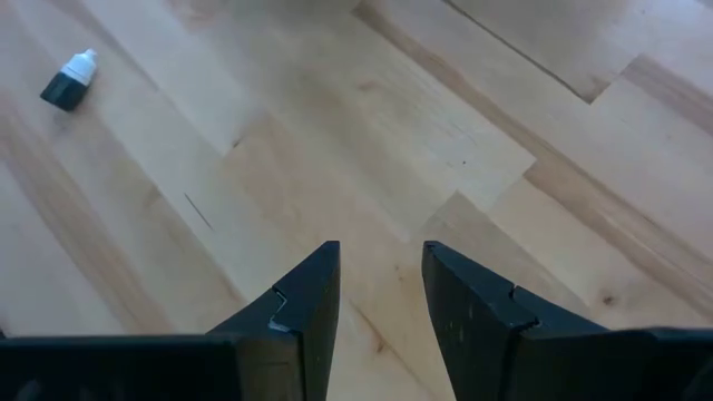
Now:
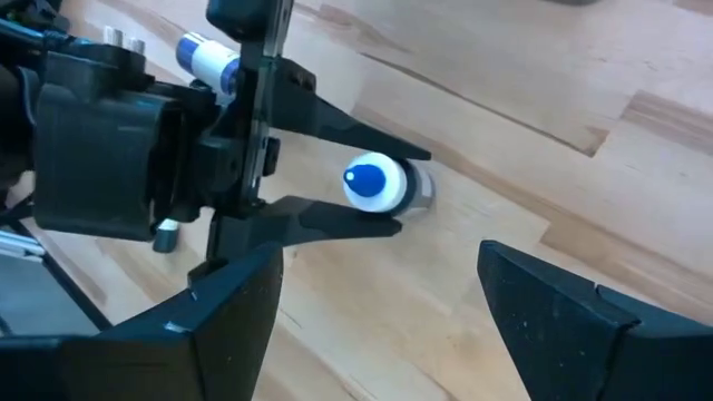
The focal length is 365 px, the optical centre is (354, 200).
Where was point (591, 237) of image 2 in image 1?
[574, 181]
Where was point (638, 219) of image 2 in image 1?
[622, 172]
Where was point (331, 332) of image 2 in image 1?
[250, 242]
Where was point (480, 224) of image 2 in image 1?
[464, 147]
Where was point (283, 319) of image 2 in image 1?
[191, 218]
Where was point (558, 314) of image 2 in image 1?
on the gripper
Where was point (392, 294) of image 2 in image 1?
[342, 207]
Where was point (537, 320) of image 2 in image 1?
on the gripper
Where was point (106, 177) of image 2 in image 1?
moved
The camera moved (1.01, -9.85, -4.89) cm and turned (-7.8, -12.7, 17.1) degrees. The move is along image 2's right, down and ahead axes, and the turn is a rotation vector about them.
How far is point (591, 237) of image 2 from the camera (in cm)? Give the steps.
Same point in image 1: (574, 181)
Lens distortion: small
Without the rotation = (574, 181) rotated by (7.8, 12.7, -17.1) degrees = (684, 30)
Shift in y = 30 - 237 = -207 px
Pixels from centre = 30 - 200 = -170 px
Depth = (focal length · move down - pixels from centre · move ahead) / shift = (365 · (-9.85) - (-170) · (-4.89)) / (-207) = (-3595.25 - 831.3) / (-207) = -4426.55 / (-207) = 21.4 cm
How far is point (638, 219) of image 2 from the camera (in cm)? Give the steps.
Same point in image 1: (622, 172)
Lens distortion: small
Without the rotation = (622, 172) rotated by (7.8, 12.7, -17.1) degrees = (752, -5)
Shift in y = -5 - 219 = -224 px
Pixels from centre = -5 - 200 = -205 px
Depth = (focal length · move down - pixels from centre · move ahead) / shift = (365 · (-9.85) - (-205) · (-4.89)) / (-224) = (-3595.25 - 1002.45) / (-224) = -4597.7 / (-224) = 20.5 cm
